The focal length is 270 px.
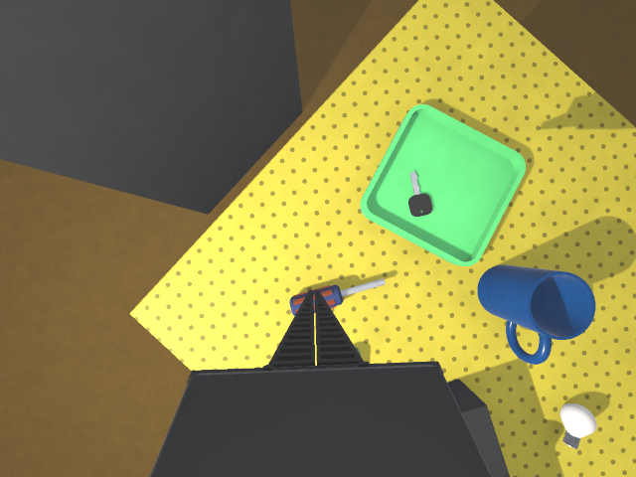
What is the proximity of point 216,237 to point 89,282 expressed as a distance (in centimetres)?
127.0

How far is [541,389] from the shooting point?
34.3cm

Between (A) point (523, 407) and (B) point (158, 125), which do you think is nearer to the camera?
(A) point (523, 407)

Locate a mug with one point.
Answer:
(550, 305)

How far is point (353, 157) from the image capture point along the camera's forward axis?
34.7 centimetres

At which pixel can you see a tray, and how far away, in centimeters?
[452,183], 34.4 centimeters

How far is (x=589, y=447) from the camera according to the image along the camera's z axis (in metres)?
0.34

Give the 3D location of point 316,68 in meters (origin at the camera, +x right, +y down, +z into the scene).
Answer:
(-0.007, -0.775, 1.248)

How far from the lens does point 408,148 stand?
34.5 cm

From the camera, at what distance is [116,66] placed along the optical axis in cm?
46.1

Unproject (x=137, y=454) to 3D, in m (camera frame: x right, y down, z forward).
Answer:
(-0.798, 0.956, 1.214)

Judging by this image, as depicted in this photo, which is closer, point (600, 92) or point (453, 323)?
point (453, 323)

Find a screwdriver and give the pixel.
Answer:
(332, 294)

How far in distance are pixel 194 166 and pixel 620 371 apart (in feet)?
3.31

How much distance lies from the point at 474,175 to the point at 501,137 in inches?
2.40

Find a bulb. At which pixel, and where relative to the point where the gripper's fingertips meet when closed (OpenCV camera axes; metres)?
[576, 423], offset (0.300, 0.183, 0.164)

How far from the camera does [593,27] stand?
125.5cm

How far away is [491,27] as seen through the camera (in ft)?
1.15

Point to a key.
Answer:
(418, 200)

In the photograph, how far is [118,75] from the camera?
1.557ft

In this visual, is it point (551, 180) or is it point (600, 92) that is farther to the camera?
point (600, 92)

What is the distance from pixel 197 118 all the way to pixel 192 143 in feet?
0.27
